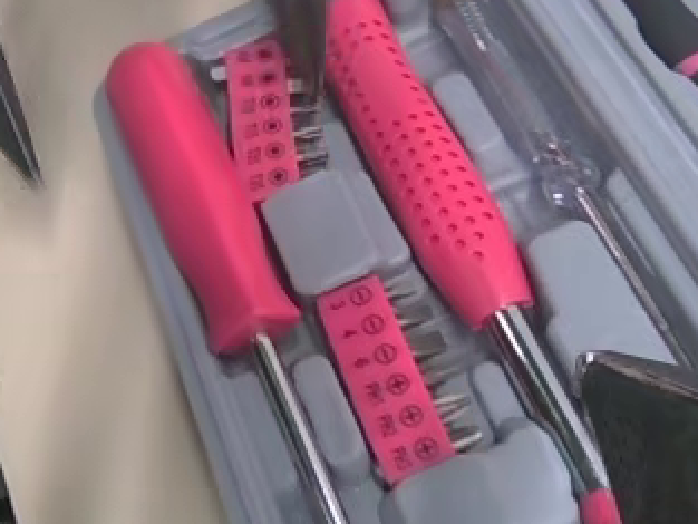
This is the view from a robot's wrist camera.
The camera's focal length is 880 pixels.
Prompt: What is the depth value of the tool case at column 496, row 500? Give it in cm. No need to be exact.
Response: Around 18 centimetres

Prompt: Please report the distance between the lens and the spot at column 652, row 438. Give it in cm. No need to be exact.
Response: Around 9 centimetres

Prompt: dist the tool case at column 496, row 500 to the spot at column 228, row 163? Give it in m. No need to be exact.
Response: Around 0.10 metres

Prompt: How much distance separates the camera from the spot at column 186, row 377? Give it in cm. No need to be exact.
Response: Around 20 centimetres

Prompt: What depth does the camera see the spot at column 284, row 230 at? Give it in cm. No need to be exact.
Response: Around 21 centimetres

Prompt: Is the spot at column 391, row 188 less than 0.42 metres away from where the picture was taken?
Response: Yes

